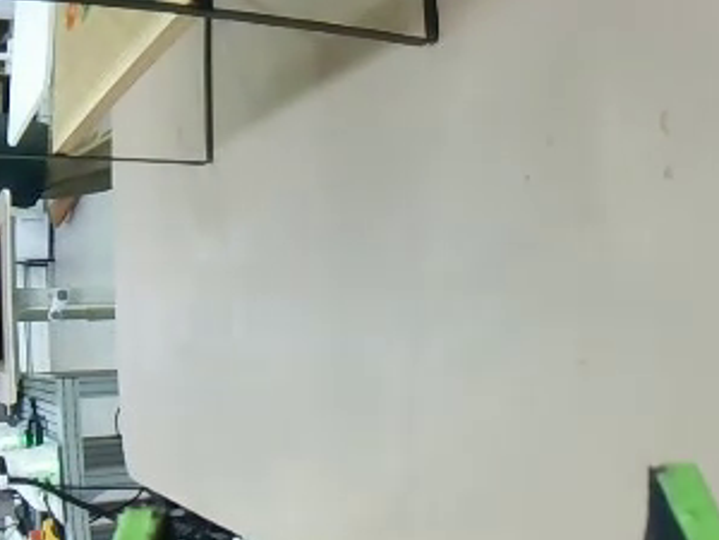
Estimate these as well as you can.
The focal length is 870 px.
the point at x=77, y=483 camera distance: 2.335 meters
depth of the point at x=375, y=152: 0.591 meters
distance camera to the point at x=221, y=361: 0.845 meters
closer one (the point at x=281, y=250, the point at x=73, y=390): the point at x=281, y=250
